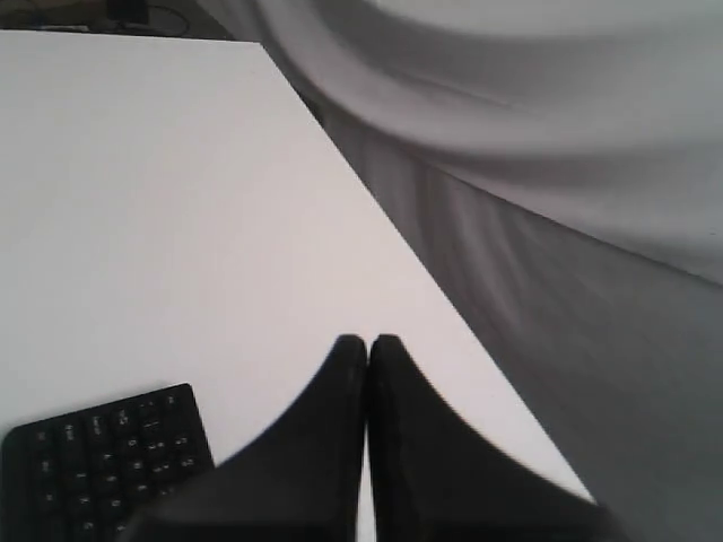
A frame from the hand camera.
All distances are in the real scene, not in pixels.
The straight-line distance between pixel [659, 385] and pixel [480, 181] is 0.540 m.
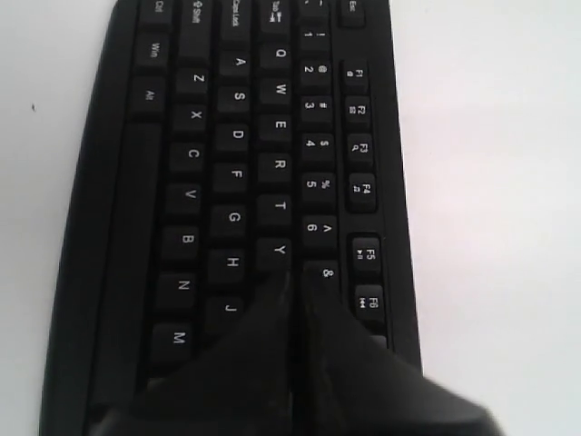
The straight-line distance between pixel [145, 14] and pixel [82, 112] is 0.057 m.
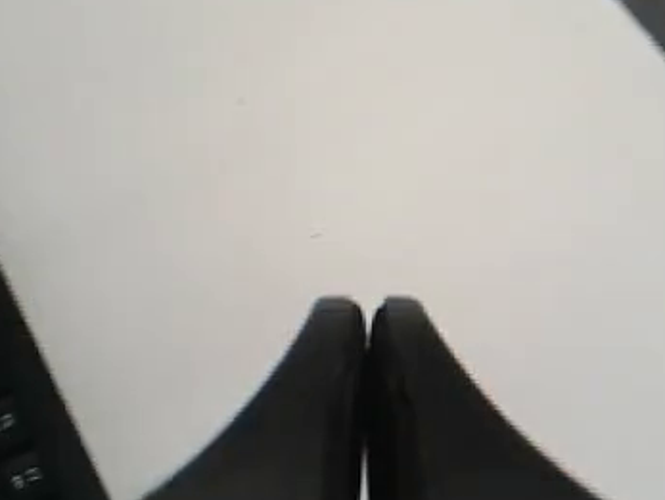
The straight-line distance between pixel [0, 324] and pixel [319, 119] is 0.160 m.
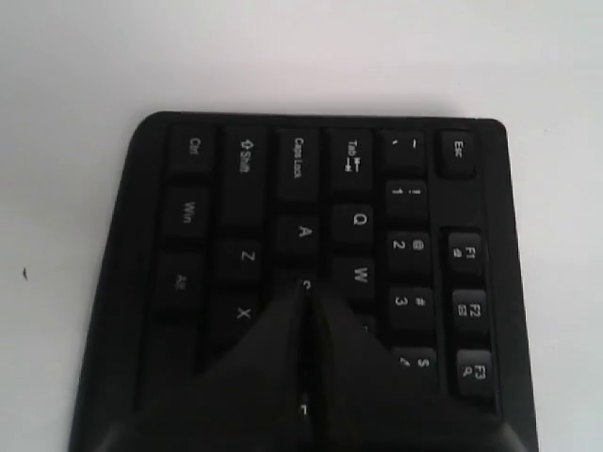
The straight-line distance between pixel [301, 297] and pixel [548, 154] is 0.142 m.
